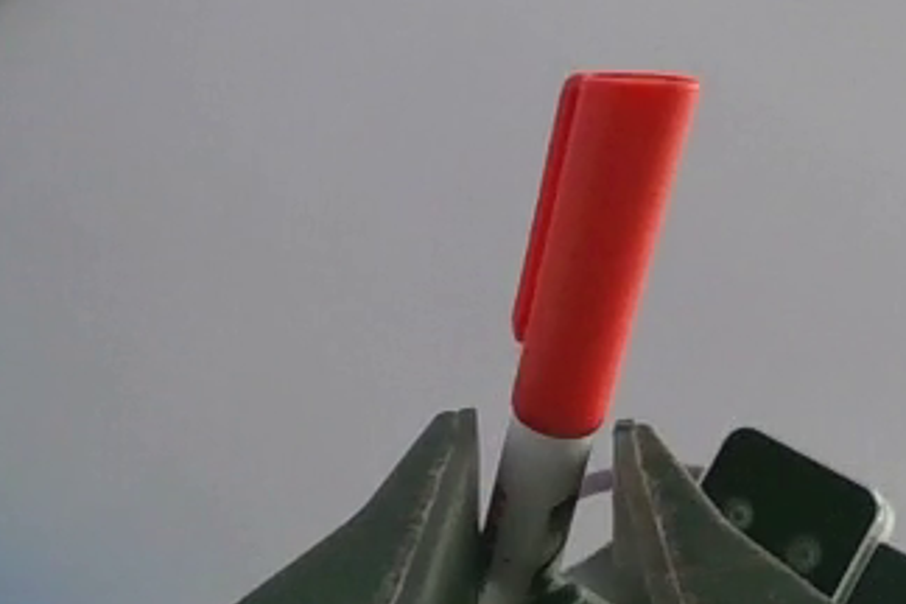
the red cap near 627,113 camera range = 0.12 meters.
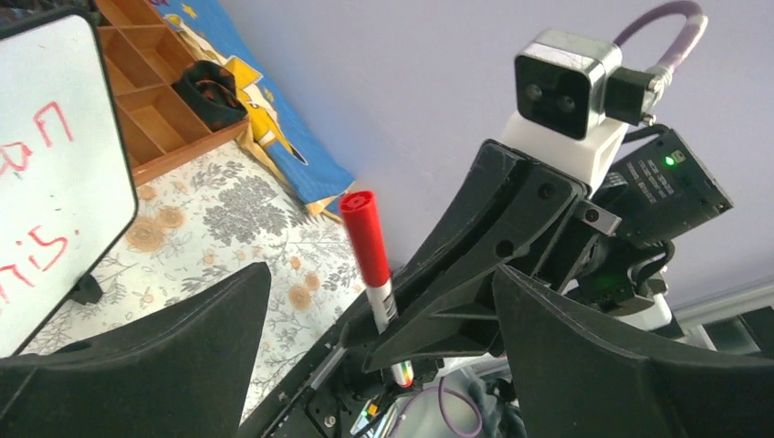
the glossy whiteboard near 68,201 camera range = 0.31 meters.
